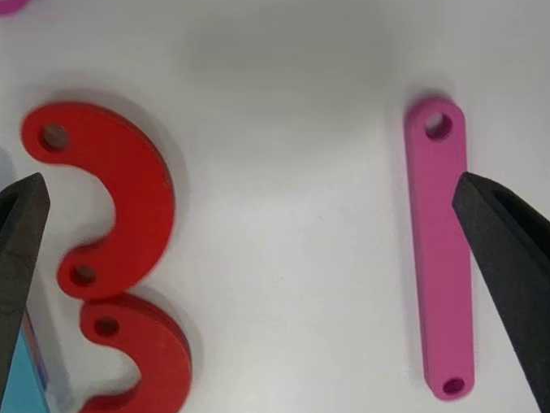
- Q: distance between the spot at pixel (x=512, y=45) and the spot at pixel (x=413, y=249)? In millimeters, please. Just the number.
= 76
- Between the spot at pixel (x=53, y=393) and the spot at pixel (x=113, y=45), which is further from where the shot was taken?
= spot at pixel (x=53, y=393)
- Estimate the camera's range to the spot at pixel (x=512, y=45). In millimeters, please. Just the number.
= 175
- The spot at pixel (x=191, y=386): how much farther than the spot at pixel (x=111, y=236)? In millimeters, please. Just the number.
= 39
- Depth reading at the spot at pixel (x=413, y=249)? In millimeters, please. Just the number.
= 201
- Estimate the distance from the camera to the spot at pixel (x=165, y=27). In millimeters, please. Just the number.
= 158
